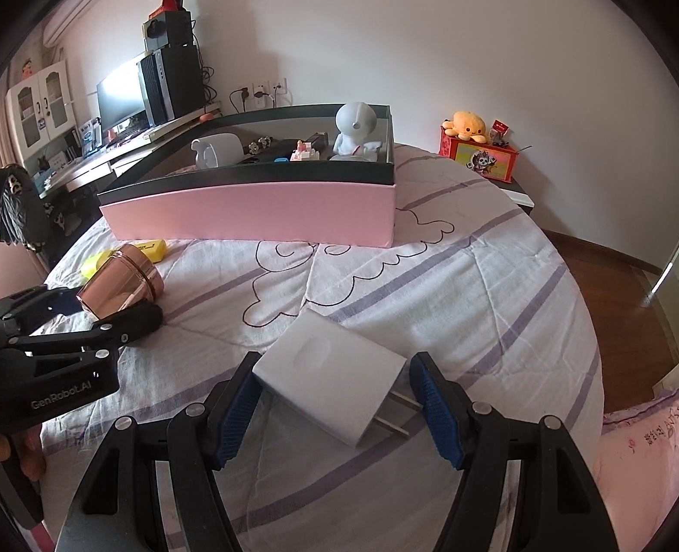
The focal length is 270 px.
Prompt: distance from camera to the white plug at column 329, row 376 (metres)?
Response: About 0.094 m.

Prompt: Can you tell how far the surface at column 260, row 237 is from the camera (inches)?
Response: About 7.4 in.

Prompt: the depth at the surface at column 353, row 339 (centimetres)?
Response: About 10.5 cm.

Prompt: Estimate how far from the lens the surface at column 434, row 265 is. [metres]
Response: About 0.161 m.

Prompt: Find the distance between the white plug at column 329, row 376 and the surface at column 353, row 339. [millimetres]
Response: About 18 mm.

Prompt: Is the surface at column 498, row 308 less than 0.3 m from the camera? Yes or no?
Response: Yes.

